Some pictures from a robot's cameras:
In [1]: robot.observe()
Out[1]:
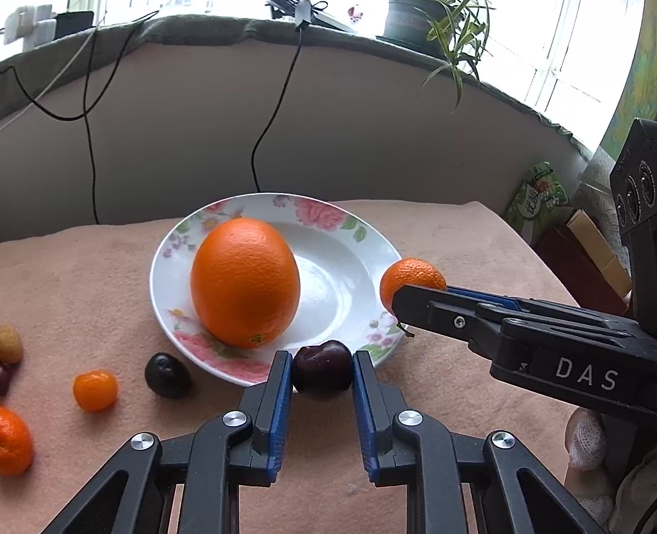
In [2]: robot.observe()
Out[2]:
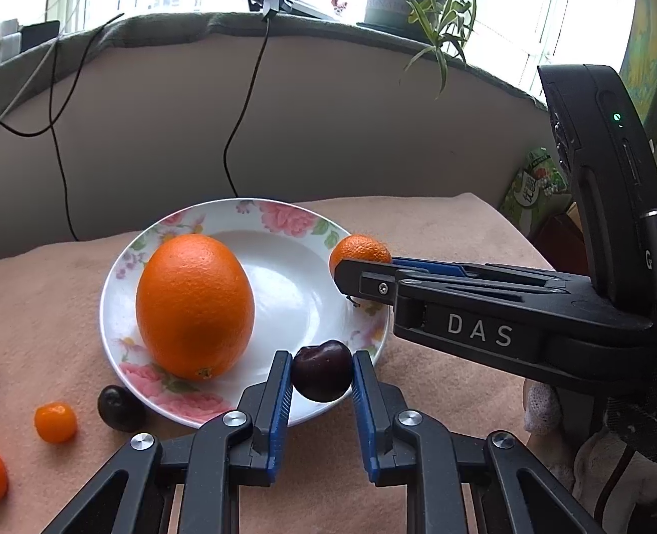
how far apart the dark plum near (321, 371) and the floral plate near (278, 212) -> ~158 millimetres
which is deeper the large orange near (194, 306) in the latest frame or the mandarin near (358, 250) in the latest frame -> the mandarin
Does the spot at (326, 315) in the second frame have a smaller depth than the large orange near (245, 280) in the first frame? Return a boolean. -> false
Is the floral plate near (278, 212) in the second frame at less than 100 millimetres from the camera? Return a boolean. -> false
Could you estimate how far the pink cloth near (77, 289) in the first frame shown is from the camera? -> ~178 millimetres
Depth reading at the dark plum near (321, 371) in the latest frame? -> ~106 millimetres
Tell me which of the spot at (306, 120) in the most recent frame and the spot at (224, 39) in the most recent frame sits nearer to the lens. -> the spot at (224, 39) in the most recent frame
